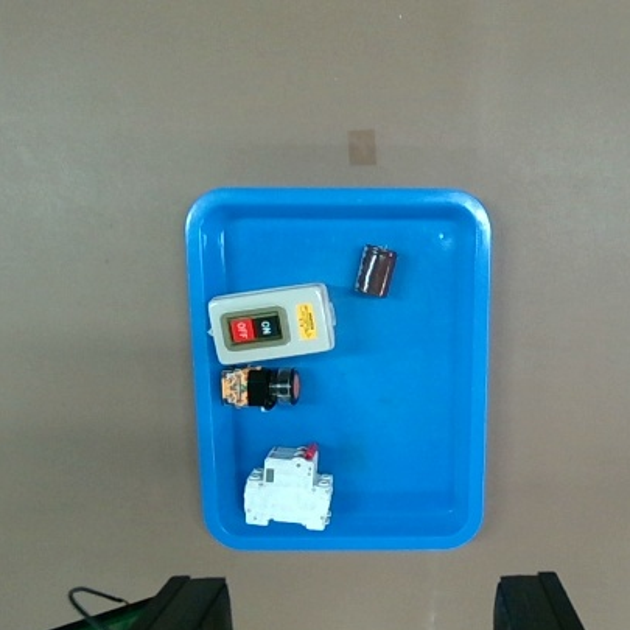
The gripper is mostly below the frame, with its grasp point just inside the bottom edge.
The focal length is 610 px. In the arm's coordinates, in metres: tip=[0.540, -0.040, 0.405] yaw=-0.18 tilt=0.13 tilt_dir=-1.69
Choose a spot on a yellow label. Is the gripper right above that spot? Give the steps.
Yellow label: at (305, 310)
Going straight down, the gripper lands at: (387, 352)
Gap right in the picture: about -0.066 m
Gap up in the picture: about 0.046 m
Picture right, in the arm's axes = (cos(yaw), sin(yaw)) = (cos(-0.18), sin(-0.18)) = (0.984, -0.179)
Picture up, in the arm's axes = (-sin(yaw), cos(yaw)) = (0.179, 0.984)
Move = gap right * picture right + gap up * picture up = -0.066 * (0.984, -0.179) + 0.046 * (0.179, 0.984) = (-0.057, 0.057) m
New position = tip + move = (0.540, -0.040) + (-0.057, 0.057) = (0.483, 0.017) m
Length of the move = sqrt((-0.057)^2 + 0.057^2) = 0.081 m
Lined up (within 0.02 m)? 0.081 >= 0.02, so no
